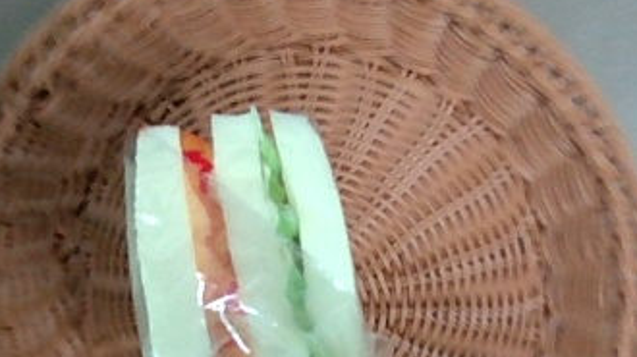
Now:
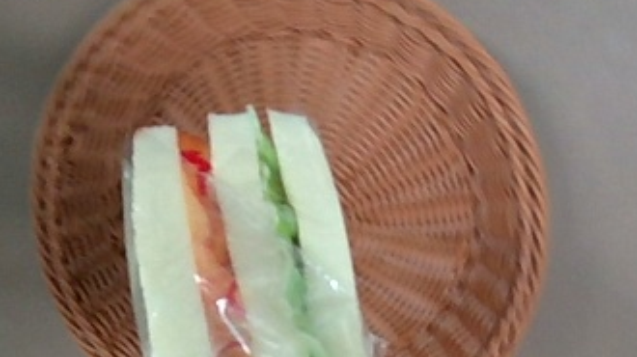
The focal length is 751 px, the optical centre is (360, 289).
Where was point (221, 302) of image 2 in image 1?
moved
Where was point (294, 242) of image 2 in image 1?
moved
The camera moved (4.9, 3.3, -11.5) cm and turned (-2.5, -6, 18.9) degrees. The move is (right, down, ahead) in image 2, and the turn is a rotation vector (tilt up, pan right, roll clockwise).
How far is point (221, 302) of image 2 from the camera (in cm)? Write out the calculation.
Match in image 1: it moved, so can't triangulate
Depth by eye ≈ 14.4 cm
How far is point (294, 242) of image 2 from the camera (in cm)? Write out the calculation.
Match in image 1: it moved, so can't triangulate
Depth by eye ≈ 15.0 cm
